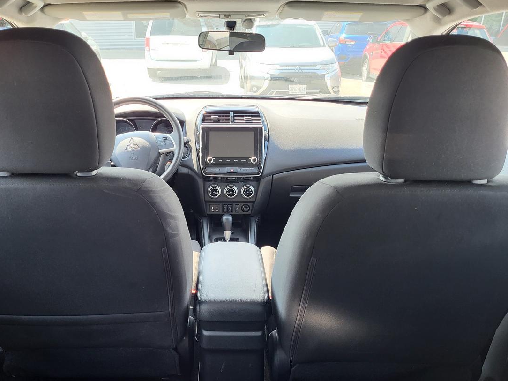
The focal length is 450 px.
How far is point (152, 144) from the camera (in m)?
1.639
